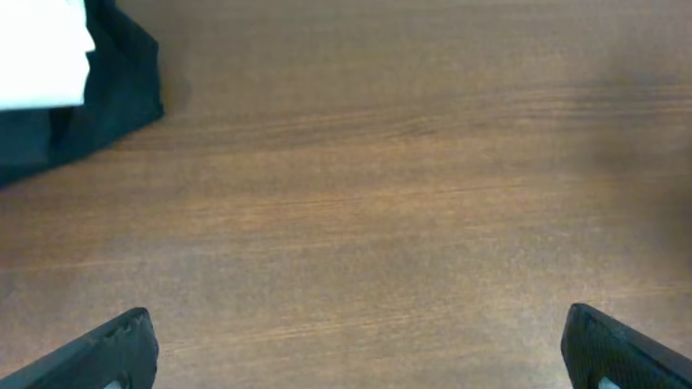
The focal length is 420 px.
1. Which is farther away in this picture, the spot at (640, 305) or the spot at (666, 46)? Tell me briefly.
the spot at (666, 46)
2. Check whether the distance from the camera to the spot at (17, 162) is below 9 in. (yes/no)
no
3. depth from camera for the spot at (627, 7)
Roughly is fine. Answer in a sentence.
That's 19 in.
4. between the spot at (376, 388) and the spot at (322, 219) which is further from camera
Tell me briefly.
the spot at (322, 219)
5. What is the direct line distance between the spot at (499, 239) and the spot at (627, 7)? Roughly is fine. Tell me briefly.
14 in
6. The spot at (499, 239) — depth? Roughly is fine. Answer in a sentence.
I'd say 14 in.
